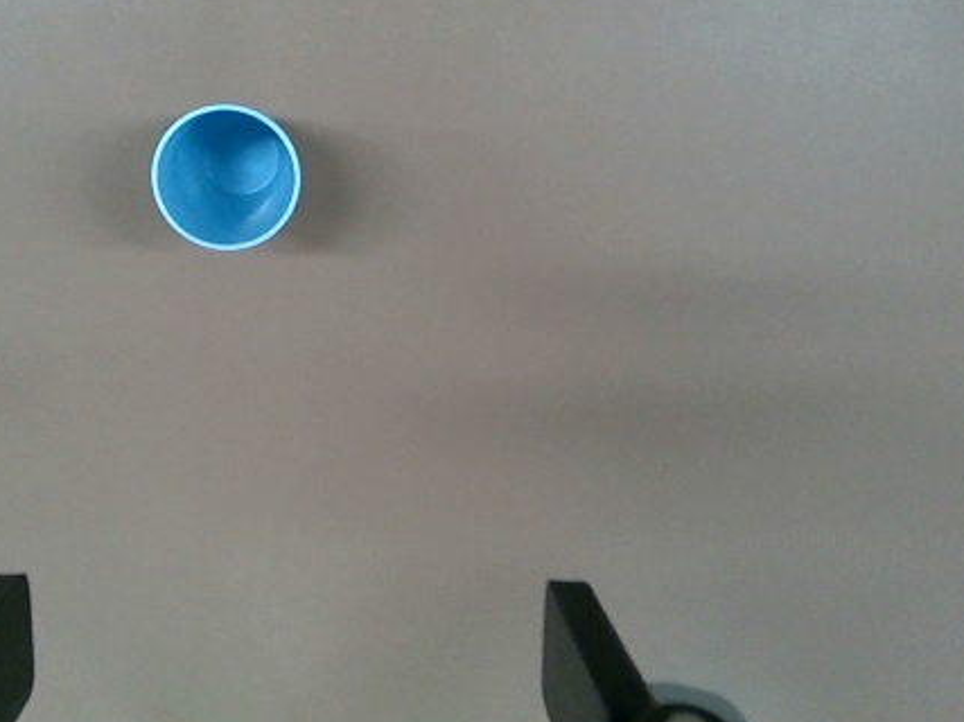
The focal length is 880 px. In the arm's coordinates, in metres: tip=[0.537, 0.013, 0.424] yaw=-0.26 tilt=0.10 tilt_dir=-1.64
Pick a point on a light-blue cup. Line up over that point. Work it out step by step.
Light-blue cup: pixel (224, 163)
Going straight down, the gripper lands at: (318, 232)
Gap right in the picture ≈ -0.059 m
Gap up in the picture ≈ 0.046 m
Picture right, in the arm's axes = (cos(yaw), sin(yaw)) = (cos(-0.26), sin(-0.26)) = (0.966, -0.257)
Picture up, in the arm's axes = (-sin(yaw), cos(yaw)) = (0.257, 0.966)
Move = gap right × picture right + gap up × picture up = -0.059 × (0.966, -0.257) + 0.046 × (0.257, 0.966) = (-0.045, 0.060) m
Goal = tip + move = (0.537, 0.013) + (-0.045, 0.060) = (0.492, 0.073) m
Distance to move = √((-0.045)² + 0.060²) = 0.075 m
Lined up before the move (within 0.02 m)? 0.075 ≥ 0.02, so no
